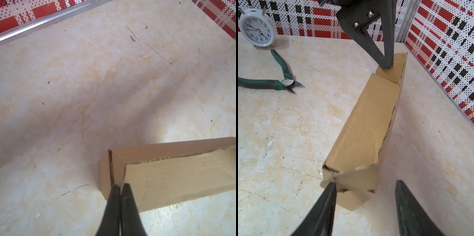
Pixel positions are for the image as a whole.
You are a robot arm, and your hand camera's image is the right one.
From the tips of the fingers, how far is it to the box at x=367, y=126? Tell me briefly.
The fingertips are 2.6 in from the box at x=367, y=126.
